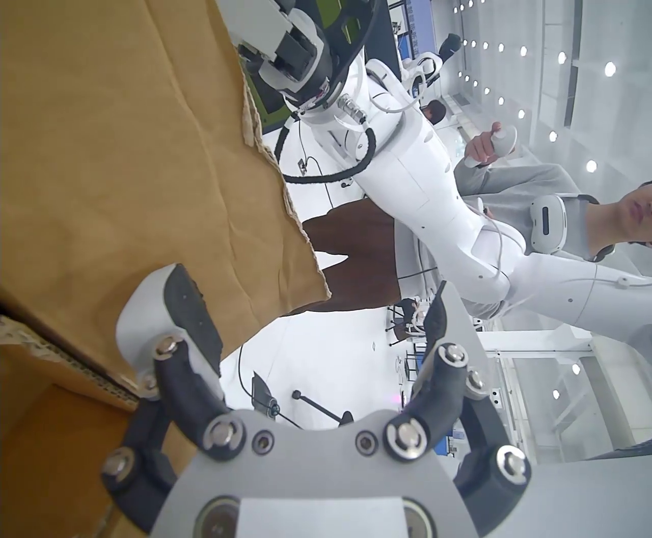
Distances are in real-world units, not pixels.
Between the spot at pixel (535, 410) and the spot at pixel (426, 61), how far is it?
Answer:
5.71m.
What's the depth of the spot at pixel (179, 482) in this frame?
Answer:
0.05m.
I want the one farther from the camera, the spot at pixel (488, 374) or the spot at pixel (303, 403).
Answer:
The spot at pixel (303, 403).
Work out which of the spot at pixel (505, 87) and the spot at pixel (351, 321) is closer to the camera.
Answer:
The spot at pixel (351, 321).
